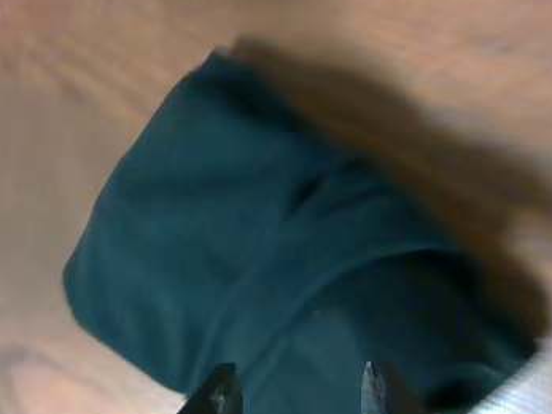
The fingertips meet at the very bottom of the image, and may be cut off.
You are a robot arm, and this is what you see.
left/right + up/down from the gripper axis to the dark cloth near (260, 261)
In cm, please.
Shift 2 cm left and 3 cm down.

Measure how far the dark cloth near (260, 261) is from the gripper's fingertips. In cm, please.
It's 12 cm.

